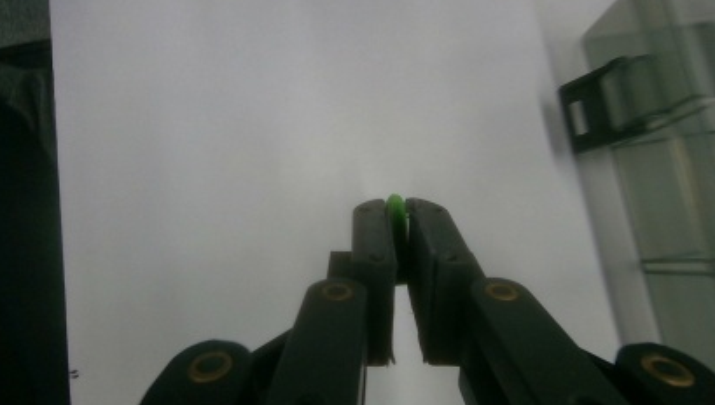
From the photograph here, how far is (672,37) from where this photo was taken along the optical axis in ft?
0.37

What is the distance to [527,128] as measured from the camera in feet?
0.49

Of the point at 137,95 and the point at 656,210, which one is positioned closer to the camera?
the point at 656,210

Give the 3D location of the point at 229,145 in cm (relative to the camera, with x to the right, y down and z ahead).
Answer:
(-4.9, -2.2, 14.8)

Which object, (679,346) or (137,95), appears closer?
(679,346)

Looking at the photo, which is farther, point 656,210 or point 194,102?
point 194,102

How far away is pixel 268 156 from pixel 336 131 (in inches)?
1.10

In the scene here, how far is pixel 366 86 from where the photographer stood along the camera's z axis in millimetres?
152

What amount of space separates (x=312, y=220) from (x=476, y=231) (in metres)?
0.06

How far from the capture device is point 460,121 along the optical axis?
150mm

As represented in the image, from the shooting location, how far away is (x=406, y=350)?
0.449 ft

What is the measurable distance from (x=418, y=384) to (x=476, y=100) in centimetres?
11.1

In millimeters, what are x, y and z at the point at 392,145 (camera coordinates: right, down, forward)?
(14, -22, 148)

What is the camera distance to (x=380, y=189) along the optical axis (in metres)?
0.15

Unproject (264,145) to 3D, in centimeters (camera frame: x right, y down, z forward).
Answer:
(-3.6, -2.2, 14.8)

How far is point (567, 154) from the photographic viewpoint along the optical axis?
149 mm

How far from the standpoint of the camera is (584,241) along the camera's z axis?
0.14m

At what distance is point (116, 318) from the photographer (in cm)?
13.8

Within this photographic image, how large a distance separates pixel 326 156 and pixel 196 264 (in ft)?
0.21

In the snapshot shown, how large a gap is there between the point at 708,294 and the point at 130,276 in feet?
0.63

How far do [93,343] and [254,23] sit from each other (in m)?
0.14
